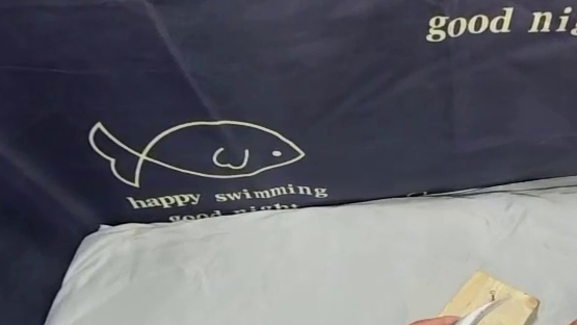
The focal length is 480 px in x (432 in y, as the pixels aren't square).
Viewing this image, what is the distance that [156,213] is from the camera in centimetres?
71.6

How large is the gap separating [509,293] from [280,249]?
0.991 ft

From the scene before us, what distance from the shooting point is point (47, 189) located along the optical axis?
26.85 inches

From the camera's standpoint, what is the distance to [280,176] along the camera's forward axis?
61.9 centimetres

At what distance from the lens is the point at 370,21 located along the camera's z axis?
42.9cm

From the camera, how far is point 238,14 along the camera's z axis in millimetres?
434

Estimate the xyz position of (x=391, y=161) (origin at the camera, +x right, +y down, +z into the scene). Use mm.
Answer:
(117, -2, 559)

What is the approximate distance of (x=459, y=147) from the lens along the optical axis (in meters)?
0.508

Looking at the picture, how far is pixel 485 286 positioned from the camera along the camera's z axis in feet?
1.552

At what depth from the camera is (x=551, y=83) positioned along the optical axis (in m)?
0.427

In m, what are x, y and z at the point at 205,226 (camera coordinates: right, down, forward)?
(-0.109, 0.098, 0.706)

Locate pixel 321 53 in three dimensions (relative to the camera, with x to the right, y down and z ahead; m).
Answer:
(0.031, -0.107, 0.456)

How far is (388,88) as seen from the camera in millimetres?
483
